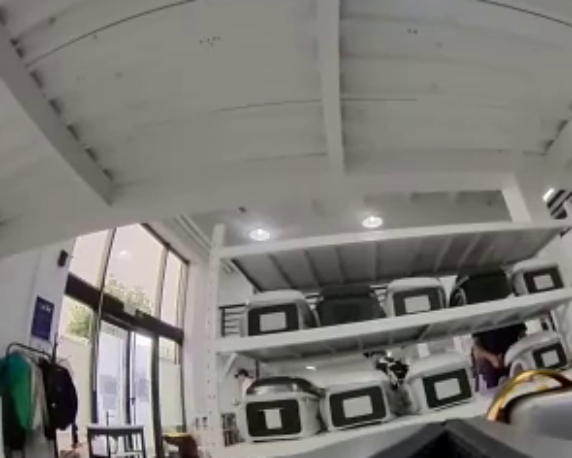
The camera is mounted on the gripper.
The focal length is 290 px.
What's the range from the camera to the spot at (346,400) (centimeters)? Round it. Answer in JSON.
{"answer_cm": 104}
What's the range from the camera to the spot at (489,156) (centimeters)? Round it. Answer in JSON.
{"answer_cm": 196}
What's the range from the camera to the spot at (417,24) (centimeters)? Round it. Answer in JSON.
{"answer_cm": 133}
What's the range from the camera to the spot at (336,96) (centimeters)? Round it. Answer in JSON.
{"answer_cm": 160}
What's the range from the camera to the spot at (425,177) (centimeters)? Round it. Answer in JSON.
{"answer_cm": 199}
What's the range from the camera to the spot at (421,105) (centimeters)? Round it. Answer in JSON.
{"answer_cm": 176}
